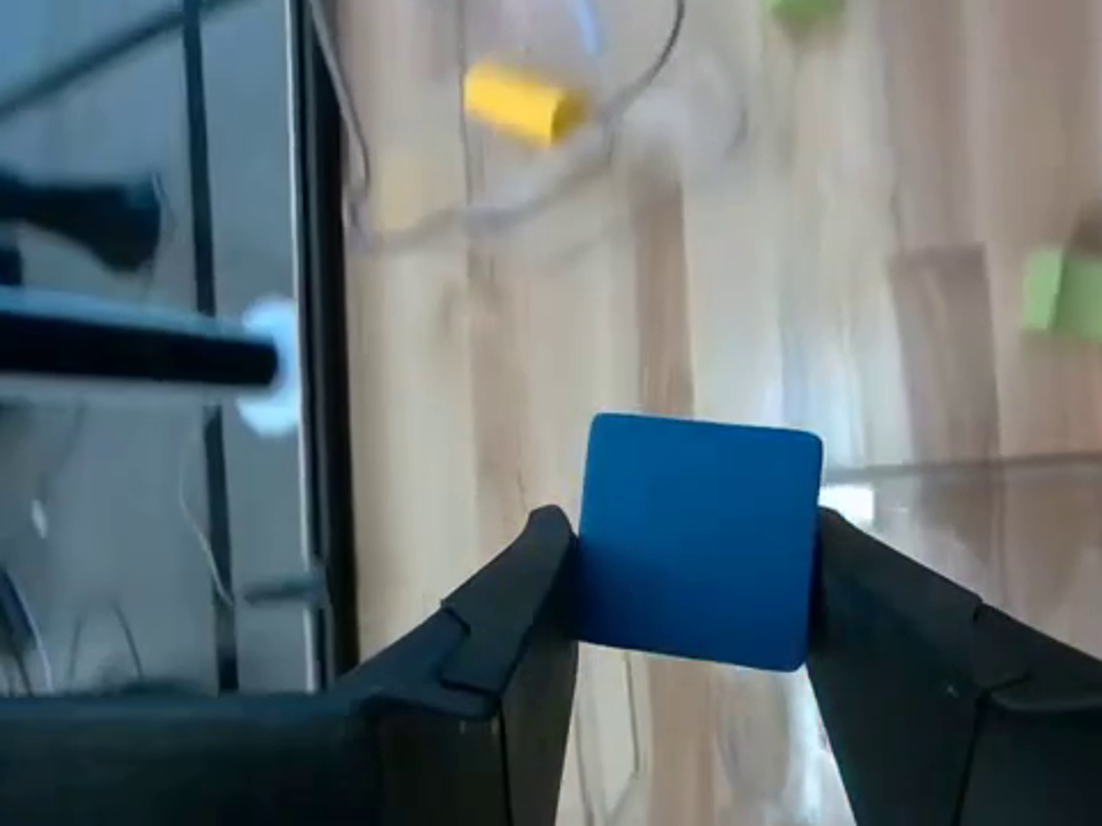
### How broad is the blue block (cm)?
3.0cm

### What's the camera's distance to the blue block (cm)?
The depth is 9.5cm.

